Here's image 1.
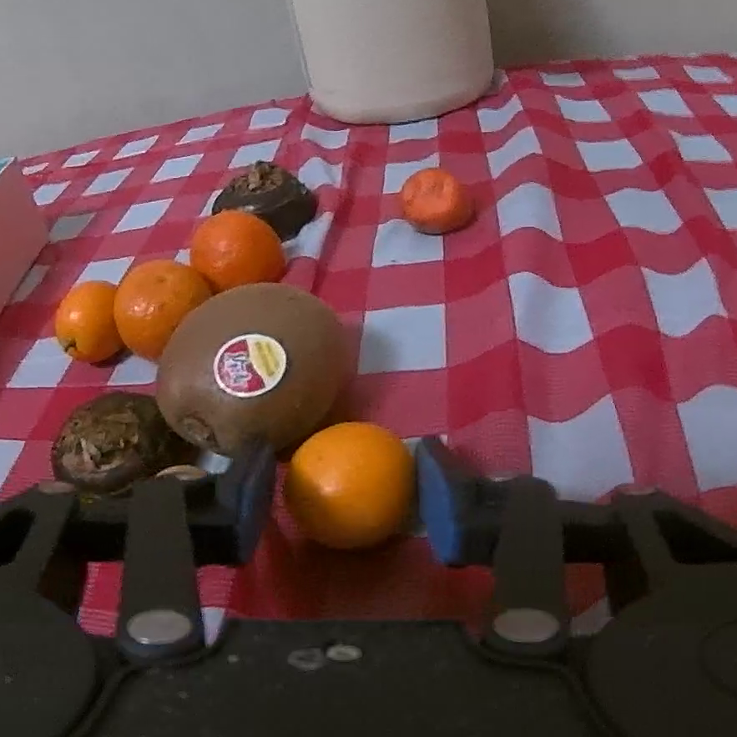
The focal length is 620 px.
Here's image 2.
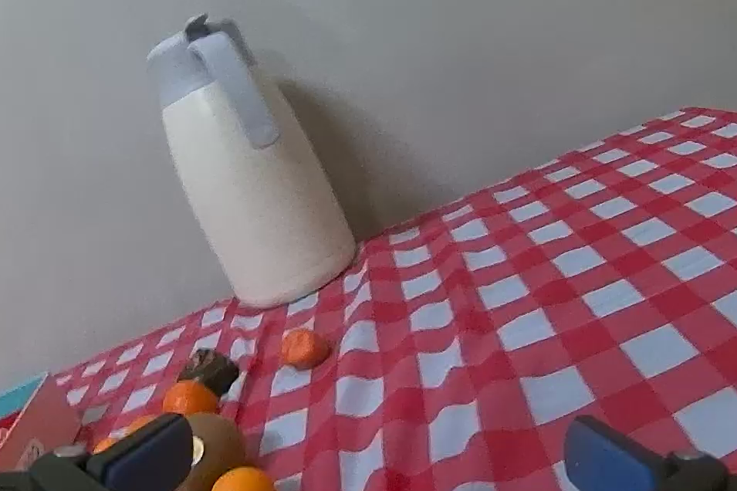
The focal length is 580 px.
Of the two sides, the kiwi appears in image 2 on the left.
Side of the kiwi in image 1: left.
